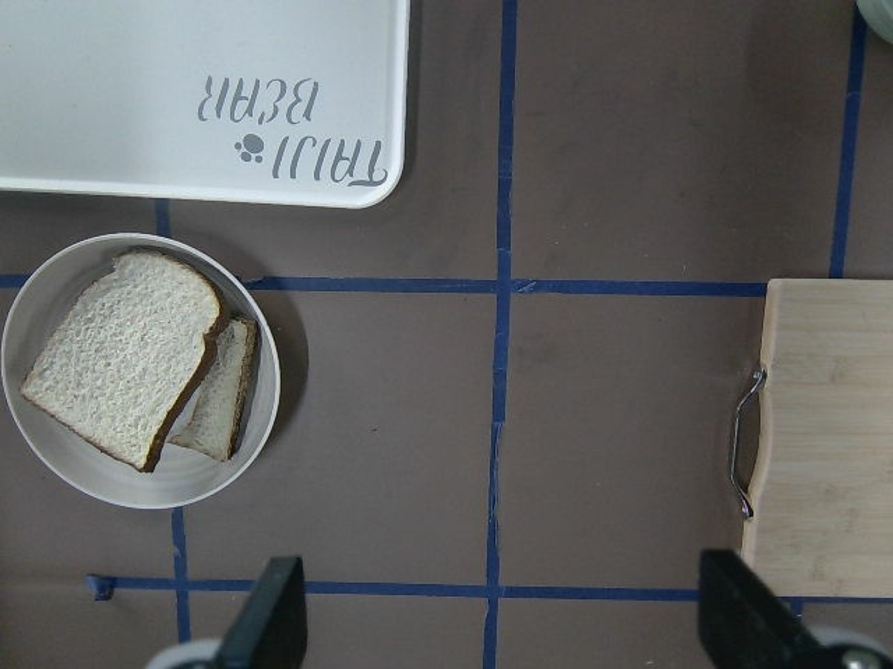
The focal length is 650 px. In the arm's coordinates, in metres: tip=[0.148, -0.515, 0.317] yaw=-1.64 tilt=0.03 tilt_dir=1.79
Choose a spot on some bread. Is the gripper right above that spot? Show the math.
Bread: pixel (116, 372)
Spot straight below the gripper: (477, 370)
Error right in the picture: about -0.247 m
Error up in the picture: about 0.007 m
Picture right, in the arm's axes = (cos(yaw), sin(yaw)) = (cos(-1.64), sin(-1.64)) = (-0.069, -0.998)
Picture up, in the arm's axes = (-sin(yaw), cos(yaw)) = (0.998, -0.069)
Move = error right * picture right + error up * picture up = -0.247 * (-0.069, -0.998) + 0.007 * (0.998, -0.069) = (0.024, 0.246) m
Target = tip + move = (0.148, -0.515) + (0.024, 0.246) = (0.172, -0.269) m
Length of the move = sqrt(0.024^2 + 0.246^2) = 0.247 m
Lined up (within 0.02 m)? 0.247 >= 0.02, so no
